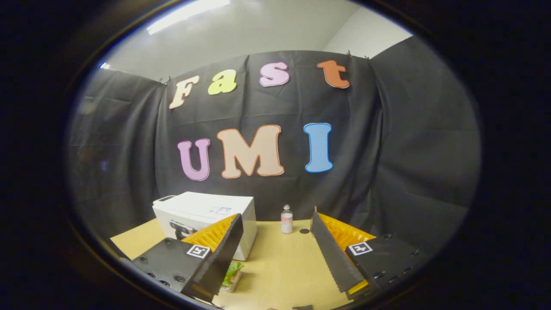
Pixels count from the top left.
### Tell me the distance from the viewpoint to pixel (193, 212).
42.8 cm

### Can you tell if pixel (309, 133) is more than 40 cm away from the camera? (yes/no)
Yes

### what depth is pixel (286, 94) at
71.1 cm

